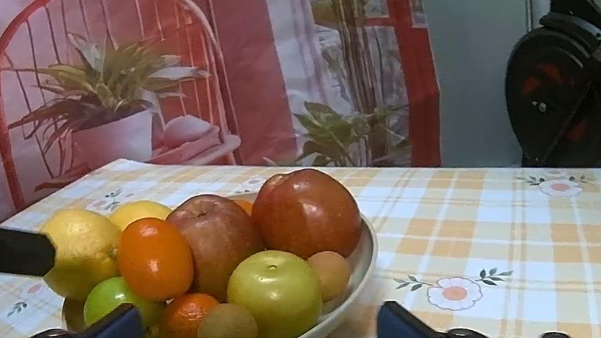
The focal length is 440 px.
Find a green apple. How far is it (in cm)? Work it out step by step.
Position in the image: (277, 287)
Edges: (250, 256), (303, 333)
Size in pixels = √((303 − 250)² + (333 − 256)²) = 93 px
Actual size ≈ 4.5 cm
Distance from the camera = focal length × actual size ÷ size in pixels = 440 × 4.5 ÷ 93 = 21.3 cm
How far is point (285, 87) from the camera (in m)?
0.807
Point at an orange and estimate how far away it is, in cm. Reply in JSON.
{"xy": [155, 255], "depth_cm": 20.1}
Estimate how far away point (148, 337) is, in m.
0.208
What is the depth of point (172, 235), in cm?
20.9
